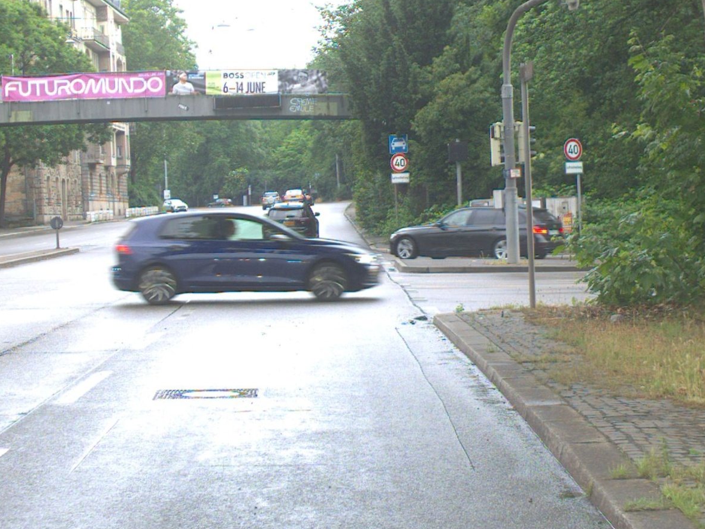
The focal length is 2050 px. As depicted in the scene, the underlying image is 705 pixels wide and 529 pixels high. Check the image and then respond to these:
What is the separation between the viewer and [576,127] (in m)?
64.8

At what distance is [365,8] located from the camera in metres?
73.0

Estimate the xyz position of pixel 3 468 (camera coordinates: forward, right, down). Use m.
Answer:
(11.89, -2.03, 1.18)

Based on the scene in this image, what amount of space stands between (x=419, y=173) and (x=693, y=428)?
52.9 meters

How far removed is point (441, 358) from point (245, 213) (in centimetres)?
1286

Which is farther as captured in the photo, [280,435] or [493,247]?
[493,247]

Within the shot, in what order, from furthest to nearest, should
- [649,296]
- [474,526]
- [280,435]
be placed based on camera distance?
1. [649,296]
2. [280,435]
3. [474,526]

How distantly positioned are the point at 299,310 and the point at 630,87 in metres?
34.4

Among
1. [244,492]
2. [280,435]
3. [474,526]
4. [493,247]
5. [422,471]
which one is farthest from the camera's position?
[493,247]

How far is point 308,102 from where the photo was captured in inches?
3009

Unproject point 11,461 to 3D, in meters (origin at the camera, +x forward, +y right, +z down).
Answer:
(12.26, -2.05, 1.17)

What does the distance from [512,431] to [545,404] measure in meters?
0.76

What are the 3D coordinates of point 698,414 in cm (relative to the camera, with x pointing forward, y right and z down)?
(1323, 221, 95)

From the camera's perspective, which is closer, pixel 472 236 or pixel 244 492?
pixel 244 492

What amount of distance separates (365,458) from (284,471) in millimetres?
853

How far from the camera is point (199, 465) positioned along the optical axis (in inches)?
468

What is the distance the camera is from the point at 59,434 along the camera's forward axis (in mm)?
13603

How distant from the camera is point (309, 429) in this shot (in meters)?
14.0

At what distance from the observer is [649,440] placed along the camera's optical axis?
1199cm

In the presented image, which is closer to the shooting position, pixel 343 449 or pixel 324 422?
pixel 343 449

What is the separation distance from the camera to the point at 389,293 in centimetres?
3409

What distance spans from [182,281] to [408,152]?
34.0 metres

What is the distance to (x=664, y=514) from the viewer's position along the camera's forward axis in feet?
30.5
